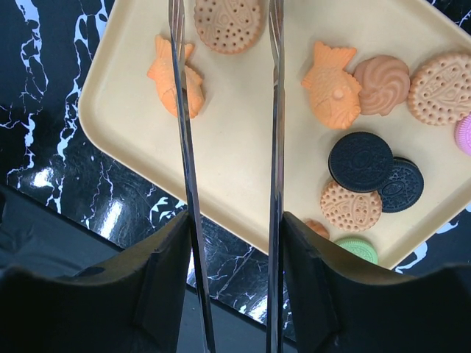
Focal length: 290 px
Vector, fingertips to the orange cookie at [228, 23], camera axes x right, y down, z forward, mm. (-5, -129, 53)
